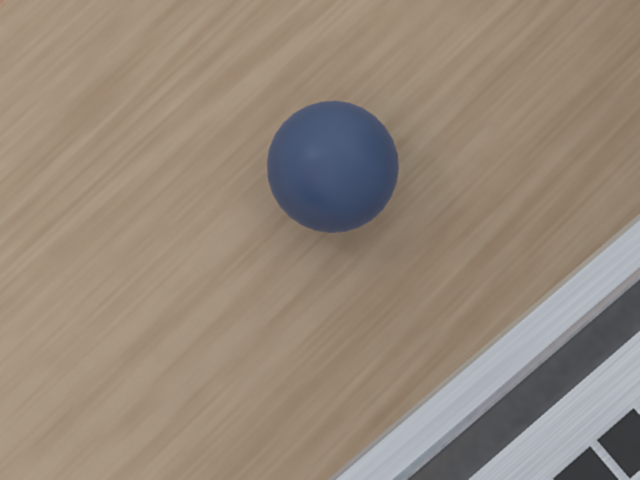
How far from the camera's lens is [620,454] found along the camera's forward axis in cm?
41.8

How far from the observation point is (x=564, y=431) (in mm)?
419

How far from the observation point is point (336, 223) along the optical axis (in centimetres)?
41.0

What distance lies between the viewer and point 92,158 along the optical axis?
44.0 cm

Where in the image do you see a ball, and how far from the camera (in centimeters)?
(332, 166), 39.9 centimeters

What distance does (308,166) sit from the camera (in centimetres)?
40.0

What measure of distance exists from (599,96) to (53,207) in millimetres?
191

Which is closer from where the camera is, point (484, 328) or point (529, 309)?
point (529, 309)

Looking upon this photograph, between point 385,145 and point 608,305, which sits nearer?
point 608,305

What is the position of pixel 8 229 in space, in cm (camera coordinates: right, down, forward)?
(-10.5, -0.4, 43.6)

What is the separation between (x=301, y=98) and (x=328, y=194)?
2.24 inches

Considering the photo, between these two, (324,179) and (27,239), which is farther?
(27,239)

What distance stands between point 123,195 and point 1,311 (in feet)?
0.18

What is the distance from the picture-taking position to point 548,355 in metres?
0.22

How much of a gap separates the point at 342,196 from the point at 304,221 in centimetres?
1.8

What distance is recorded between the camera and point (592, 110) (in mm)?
448

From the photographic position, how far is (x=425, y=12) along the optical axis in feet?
1.48

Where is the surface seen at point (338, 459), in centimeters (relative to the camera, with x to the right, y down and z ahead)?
(0.6, 7.2, 42.7)
